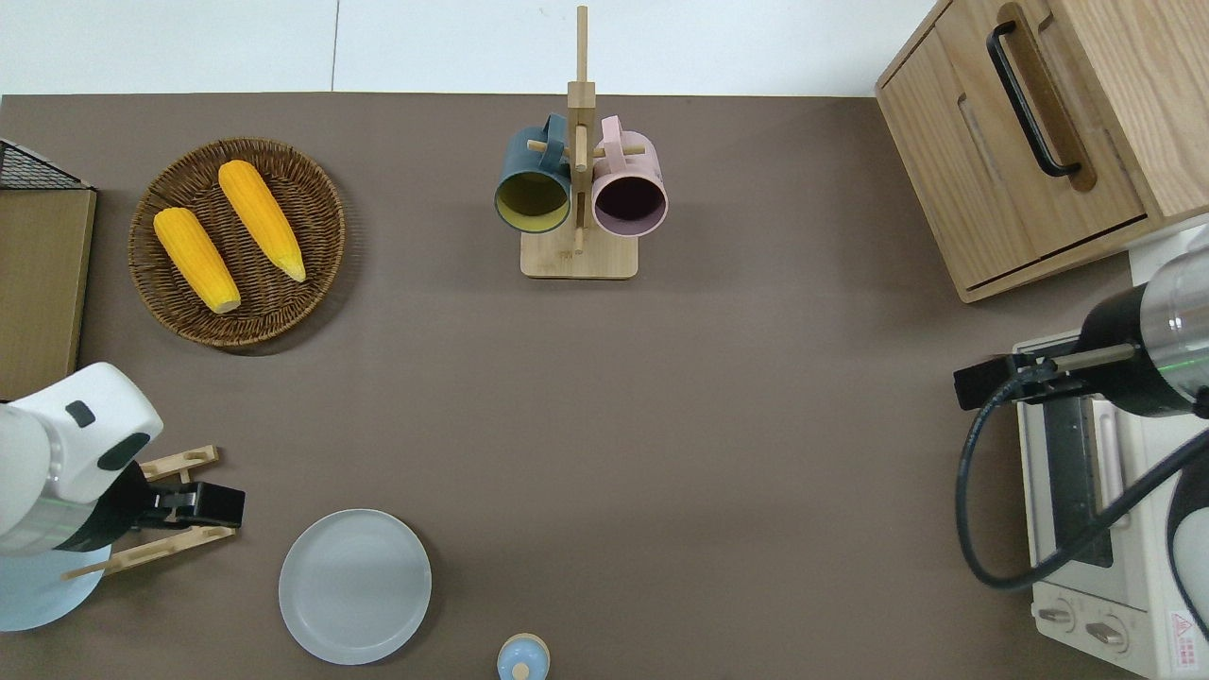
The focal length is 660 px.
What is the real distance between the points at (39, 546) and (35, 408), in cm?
8.7
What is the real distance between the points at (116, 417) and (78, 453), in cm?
2.9
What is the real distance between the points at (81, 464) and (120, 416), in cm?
3.5
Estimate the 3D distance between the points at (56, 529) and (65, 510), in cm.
1.4
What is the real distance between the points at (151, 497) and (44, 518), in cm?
9.4
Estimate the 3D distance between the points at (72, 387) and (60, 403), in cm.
1.3
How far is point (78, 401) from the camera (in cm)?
42.7
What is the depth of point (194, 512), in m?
0.50
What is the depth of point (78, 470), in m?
0.41
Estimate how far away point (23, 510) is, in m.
0.38
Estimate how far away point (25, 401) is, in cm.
42.1
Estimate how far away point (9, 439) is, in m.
0.38
